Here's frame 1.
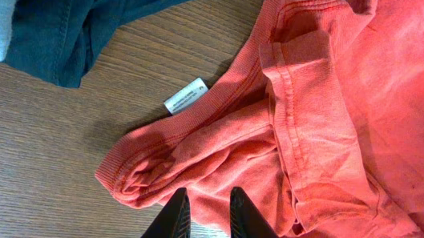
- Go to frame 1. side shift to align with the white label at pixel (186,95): 19 millimeters left.
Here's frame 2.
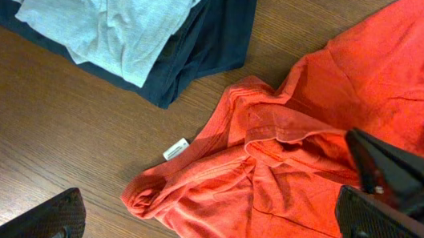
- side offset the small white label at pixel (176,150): 45 millimeters left.
